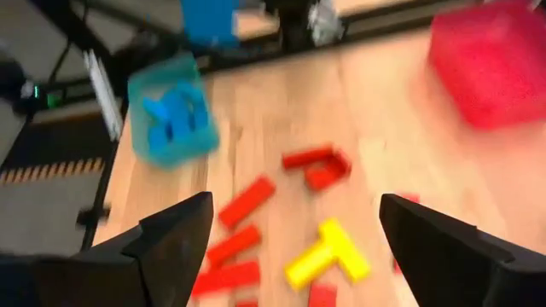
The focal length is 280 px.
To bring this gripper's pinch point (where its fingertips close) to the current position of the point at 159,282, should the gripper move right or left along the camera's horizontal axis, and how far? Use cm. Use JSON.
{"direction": "left", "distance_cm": 3.8}

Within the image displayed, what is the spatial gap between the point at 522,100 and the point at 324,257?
0.298 m

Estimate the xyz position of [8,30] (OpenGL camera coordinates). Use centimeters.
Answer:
(-282.6, 133.3, -290.5)

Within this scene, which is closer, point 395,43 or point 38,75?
point 395,43

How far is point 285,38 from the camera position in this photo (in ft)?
1.654

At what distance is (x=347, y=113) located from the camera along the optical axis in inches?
17.46

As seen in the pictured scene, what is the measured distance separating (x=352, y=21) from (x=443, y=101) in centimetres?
23.3

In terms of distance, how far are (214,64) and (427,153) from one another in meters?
0.404

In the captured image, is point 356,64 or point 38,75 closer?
point 356,64

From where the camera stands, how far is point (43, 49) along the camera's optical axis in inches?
100.71

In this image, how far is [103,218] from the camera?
44.1 centimetres

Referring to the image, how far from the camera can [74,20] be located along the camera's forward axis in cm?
43.5

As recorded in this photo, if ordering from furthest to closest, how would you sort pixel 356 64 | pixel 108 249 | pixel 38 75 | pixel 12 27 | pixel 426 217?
pixel 12 27 → pixel 38 75 → pixel 356 64 → pixel 426 217 → pixel 108 249

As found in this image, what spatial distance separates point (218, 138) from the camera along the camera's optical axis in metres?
0.468

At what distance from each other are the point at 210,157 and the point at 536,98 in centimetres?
44.2

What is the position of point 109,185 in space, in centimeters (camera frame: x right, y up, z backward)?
(-28.8, -5.2, -47.6)

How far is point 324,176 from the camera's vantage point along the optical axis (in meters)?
0.384

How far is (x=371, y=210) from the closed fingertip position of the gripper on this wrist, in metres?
0.281

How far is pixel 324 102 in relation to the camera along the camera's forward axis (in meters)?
0.464

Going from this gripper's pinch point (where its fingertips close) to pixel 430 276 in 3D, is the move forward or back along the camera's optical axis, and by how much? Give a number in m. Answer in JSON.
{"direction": "back", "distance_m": 0.031}

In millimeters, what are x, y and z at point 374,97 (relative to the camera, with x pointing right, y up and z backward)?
(164, 95, -448)

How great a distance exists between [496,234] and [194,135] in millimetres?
416

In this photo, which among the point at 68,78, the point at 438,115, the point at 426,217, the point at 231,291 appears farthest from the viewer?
the point at 68,78

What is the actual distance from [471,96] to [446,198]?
14.0 cm

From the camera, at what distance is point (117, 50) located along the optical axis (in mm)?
565

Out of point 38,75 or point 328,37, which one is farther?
point 38,75

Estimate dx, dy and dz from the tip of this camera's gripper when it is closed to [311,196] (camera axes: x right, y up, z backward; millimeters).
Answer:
(42, -39, -278)
